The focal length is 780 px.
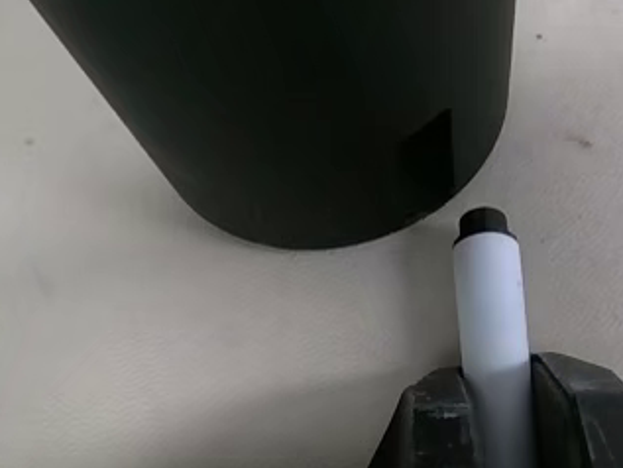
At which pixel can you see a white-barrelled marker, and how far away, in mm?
[492,288], 94 mm

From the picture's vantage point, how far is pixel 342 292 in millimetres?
118

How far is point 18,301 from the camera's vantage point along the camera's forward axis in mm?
131

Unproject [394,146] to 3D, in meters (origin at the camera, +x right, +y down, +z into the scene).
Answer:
(0.011, -0.012, 0.106)

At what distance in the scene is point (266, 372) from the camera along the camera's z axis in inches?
4.44

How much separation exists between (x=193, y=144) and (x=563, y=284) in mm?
55

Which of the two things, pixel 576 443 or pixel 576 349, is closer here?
pixel 576 443

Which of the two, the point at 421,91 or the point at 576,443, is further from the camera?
the point at 421,91

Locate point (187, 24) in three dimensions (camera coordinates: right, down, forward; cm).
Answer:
(-1.3, -2.2, 8.7)

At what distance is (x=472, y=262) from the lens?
97 millimetres

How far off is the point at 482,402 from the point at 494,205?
0.136ft

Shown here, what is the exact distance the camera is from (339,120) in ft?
0.326

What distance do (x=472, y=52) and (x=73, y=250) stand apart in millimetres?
72

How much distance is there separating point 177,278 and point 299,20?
0.052 metres

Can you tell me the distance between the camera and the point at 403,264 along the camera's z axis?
0.120 metres

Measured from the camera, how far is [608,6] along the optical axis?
0.138 meters

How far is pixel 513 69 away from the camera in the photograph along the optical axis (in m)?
0.135
